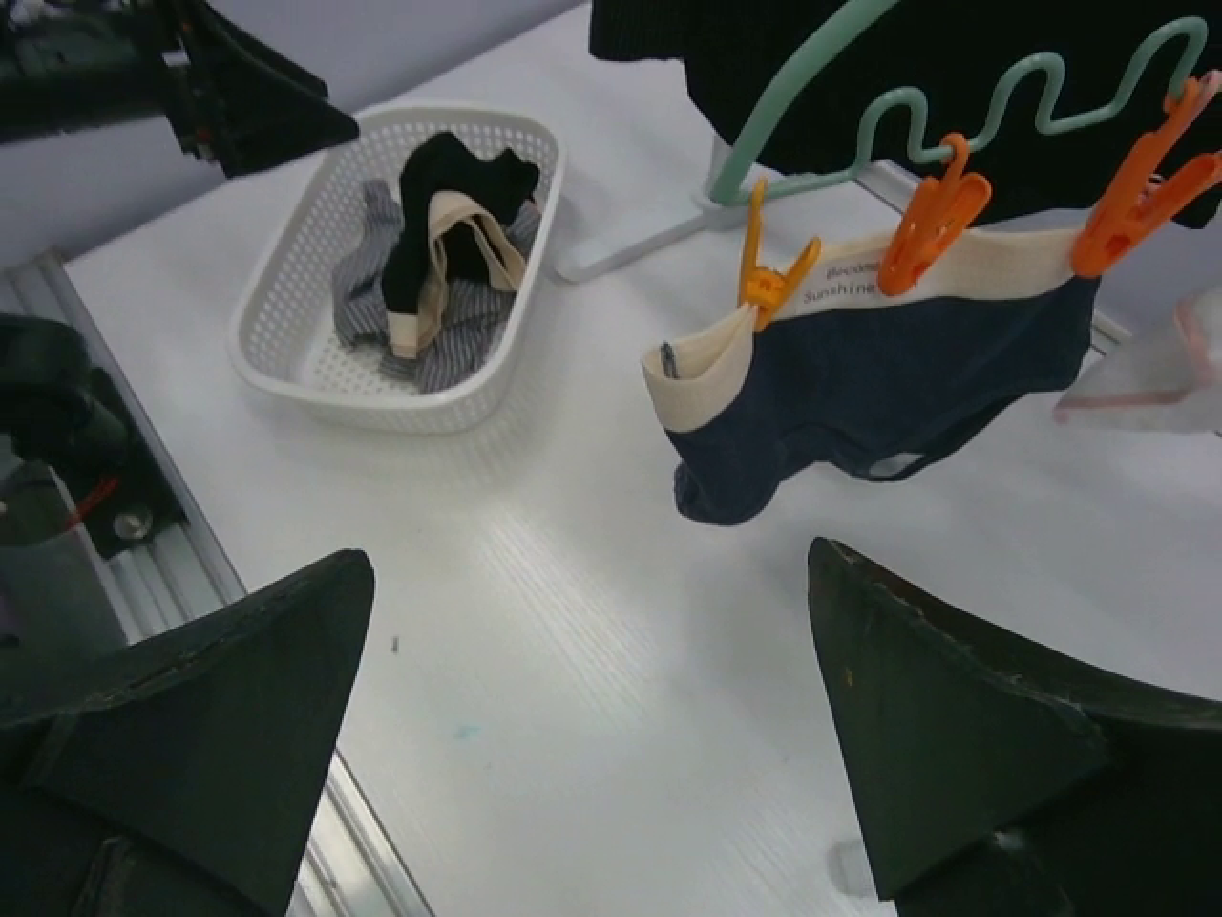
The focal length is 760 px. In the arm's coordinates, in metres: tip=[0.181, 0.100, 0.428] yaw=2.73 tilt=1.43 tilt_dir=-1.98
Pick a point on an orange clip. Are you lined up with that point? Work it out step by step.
Orange clip: pixel (944, 205)
Going straight down, the gripper lands at: (639, 823)
Gap right in the image ≈ 0.130 m
Gap up in the image ≈ 0.172 m
Image right, in the arm's axes = (cos(yaw), sin(yaw)) = (cos(2.73), sin(2.73)) = (-0.916, 0.400)
Image up, in the arm's axes = (-sin(yaw), cos(yaw)) = (-0.400, -0.916)
Move = gap right × image right + gap up × image up = 0.130 × (-0.916, 0.400) + 0.172 × (-0.400, -0.916) = (-0.188, -0.106) m
New position = tip + move = (0.181, 0.100) + (-0.188, -0.106) = (-0.007, -0.006) m
Distance to move = √((-0.188)² + (-0.106)²) = 0.216 m
Lined up (within 0.02 m)? 0.216 ≥ 0.02, so no
